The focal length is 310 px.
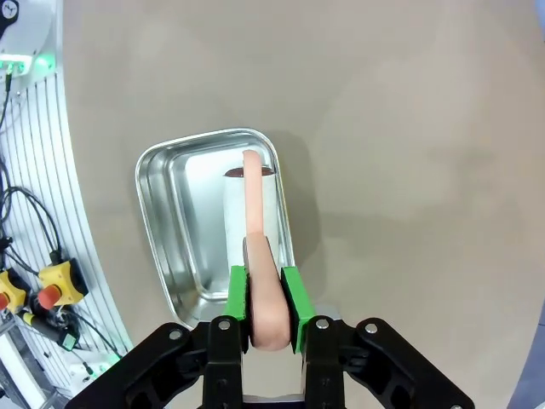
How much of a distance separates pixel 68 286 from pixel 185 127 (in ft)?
1.362

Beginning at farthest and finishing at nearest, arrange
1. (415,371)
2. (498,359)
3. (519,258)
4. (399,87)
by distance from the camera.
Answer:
(498,359), (519,258), (399,87), (415,371)

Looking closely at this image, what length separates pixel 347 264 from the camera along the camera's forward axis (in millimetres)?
318

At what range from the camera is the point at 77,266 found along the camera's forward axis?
52.0 centimetres

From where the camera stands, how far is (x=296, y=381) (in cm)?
36.2

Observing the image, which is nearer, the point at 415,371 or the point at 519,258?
the point at 415,371

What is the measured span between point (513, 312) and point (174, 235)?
452mm

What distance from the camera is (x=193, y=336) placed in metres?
0.102

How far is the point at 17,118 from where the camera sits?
462 mm

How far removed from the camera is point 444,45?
10.01 inches

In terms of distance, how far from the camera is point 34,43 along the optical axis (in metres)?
0.387

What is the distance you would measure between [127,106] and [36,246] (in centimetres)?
46.6

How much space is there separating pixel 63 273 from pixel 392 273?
21.60 inches

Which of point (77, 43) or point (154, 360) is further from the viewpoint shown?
point (77, 43)

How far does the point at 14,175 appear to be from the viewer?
0.492 m

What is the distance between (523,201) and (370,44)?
25.5cm

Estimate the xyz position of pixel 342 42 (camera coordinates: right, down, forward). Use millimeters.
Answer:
(68, -163, 265)

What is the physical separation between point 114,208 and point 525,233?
501 mm

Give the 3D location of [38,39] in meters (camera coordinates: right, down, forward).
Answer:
(-0.443, -0.320, 0.392)

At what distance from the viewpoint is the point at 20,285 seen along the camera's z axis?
0.545 m

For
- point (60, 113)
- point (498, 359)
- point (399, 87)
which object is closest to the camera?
point (399, 87)

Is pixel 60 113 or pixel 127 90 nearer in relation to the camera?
pixel 127 90

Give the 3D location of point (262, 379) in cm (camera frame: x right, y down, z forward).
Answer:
(-1.4, 22.6, 36.6)
